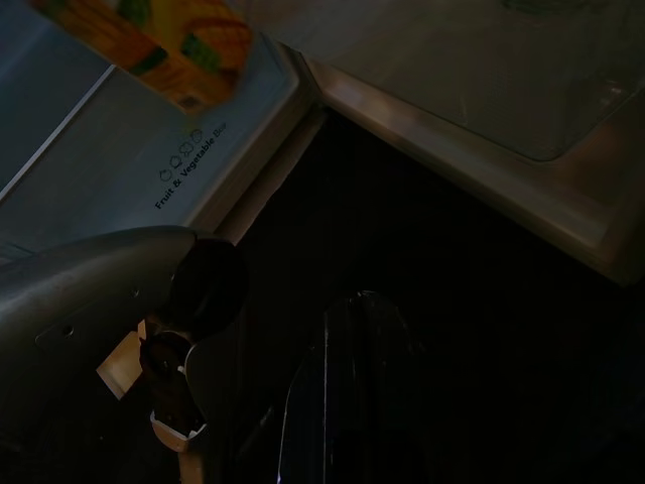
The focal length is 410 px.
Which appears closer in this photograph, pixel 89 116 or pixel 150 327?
pixel 150 327

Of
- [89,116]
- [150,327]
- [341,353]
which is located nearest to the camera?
[341,353]

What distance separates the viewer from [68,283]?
232 millimetres

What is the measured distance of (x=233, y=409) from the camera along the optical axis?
36.9 centimetres

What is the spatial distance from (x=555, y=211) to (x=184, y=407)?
0.347 metres

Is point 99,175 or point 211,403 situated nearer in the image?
point 211,403

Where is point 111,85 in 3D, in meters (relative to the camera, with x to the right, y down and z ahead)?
(-0.227, -0.161, 0.437)

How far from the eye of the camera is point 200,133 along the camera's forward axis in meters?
0.515

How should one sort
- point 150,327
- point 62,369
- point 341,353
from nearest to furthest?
point 341,353, point 62,369, point 150,327

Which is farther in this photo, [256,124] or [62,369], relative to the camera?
[256,124]

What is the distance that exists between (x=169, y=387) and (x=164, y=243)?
0.123 meters

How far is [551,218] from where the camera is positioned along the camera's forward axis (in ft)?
1.140

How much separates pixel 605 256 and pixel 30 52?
0.552 meters

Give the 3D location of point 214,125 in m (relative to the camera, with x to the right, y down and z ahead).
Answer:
(-0.139, -0.141, 0.520)

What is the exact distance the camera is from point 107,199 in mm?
487

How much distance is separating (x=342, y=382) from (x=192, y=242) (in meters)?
0.253

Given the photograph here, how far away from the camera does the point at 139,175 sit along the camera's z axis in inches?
19.54

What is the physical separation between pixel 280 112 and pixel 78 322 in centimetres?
40.2

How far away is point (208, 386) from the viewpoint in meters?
0.338

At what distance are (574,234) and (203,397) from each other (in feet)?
1.094

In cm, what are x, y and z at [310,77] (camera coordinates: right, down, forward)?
(-1.7, -21.8, 56.2)

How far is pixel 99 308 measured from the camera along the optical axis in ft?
0.796

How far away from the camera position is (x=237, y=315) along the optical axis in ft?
1.152
